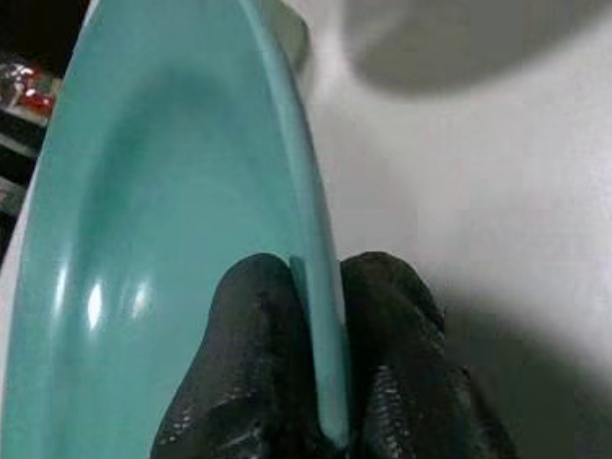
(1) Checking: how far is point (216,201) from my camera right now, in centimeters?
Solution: Its depth is about 15.6 cm.
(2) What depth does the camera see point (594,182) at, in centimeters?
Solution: That's 16.1 cm.
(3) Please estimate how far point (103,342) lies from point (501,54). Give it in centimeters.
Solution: I get 15.3 cm.
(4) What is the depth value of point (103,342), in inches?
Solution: Approximately 8.4 in.
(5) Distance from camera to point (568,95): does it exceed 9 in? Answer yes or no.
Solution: no
